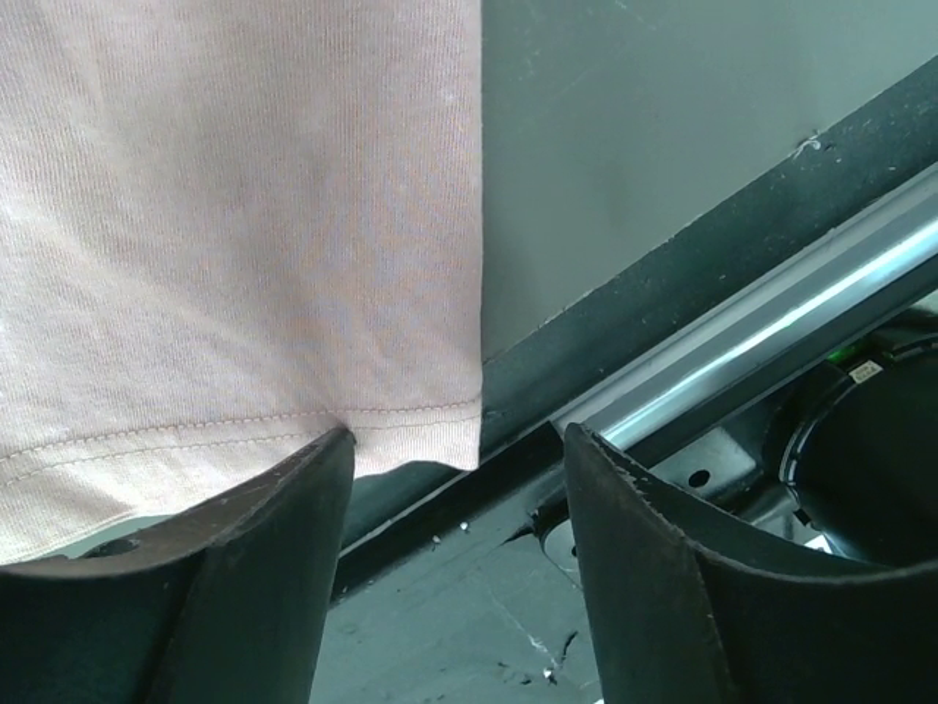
To get my fingers lined up with the cloth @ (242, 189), which way and how far do I move sideways?
4.2 centimeters left

how far do I still have to push forward to be even with the cloth
2.0 centimeters

